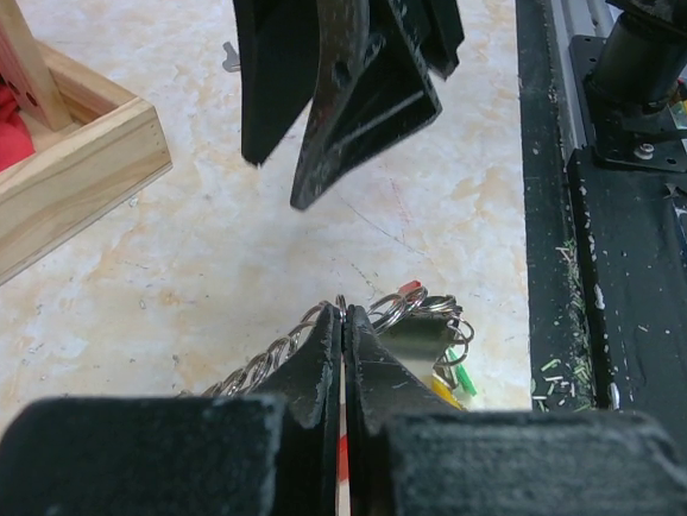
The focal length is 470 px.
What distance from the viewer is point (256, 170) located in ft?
1.109

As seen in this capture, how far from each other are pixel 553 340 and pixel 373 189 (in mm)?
153

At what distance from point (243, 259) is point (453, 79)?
10.63 inches

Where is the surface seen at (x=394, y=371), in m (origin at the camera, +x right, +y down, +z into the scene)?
(0.010, 0.023, 0.093)

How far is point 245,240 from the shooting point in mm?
297

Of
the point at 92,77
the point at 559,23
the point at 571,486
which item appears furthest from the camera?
the point at 559,23

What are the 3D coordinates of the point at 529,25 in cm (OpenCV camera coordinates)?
(20.9, -26.1, 51.9)

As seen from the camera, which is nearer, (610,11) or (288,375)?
(288,375)

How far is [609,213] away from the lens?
321 millimetres

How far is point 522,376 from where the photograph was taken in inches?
9.72

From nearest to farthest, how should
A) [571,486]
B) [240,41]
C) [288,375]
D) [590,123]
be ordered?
[571,486] → [288,375] → [240,41] → [590,123]

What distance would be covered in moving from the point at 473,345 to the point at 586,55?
34.4 centimetres

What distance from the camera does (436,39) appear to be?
183mm

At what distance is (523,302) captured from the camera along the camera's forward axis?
276 mm

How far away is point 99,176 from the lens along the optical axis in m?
0.288

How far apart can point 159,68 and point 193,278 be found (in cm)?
24.4

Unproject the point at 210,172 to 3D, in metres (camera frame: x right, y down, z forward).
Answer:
(-0.096, -0.061, 0.335)

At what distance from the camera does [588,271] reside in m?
0.298

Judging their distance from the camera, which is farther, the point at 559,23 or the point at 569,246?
the point at 559,23

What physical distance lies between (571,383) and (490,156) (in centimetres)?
17.9

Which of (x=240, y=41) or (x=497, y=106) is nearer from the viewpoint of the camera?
(x=240, y=41)

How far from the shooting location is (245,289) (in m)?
0.274

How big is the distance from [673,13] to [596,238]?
162 mm
